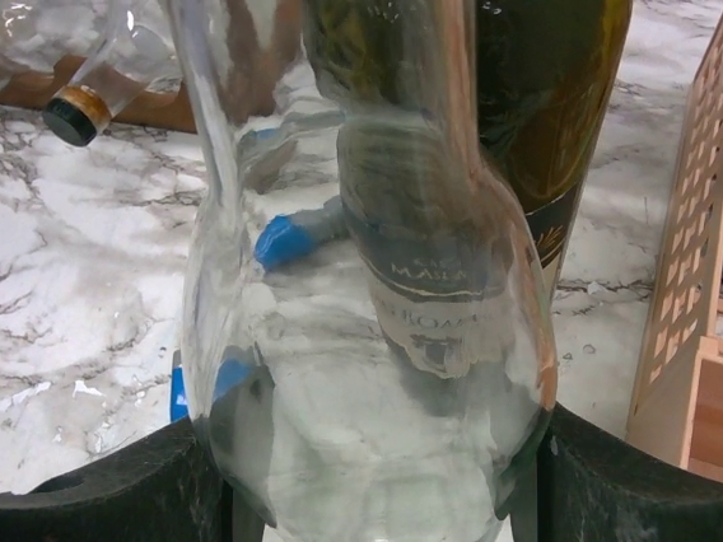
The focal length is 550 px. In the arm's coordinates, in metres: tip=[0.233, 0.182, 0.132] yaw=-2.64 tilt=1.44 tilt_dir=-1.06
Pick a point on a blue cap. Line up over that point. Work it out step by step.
Blue cap: pixel (283, 253)
Going straight down, the gripper lands at: (392, 379)
Error right in the picture ≈ -0.007 m
Error up in the picture ≈ -0.015 m, ignoring height (the point only appears above the landing spot because of the viewpoint)
Picture right, in the arm's axes = (cos(yaw), sin(yaw)) = (cos(-2.64), sin(-2.64)) = (-0.877, -0.481)
Picture up, in the arm's axes = (-sin(yaw), cos(yaw)) = (0.481, -0.877)
Move = error right × picture right + error up × picture up = -0.007 × (-0.877, -0.481) + (-0.015) × (0.481, -0.877) = (-0.001, 0.017) m
New position = tip + move = (0.233, 0.182) + (-0.001, 0.017) = (0.232, 0.199) m
Distance to move = √((-0.001)² + 0.017²) = 0.017 m
Lined up already (within 0.02 m)? 0.017 < 0.02, so yes
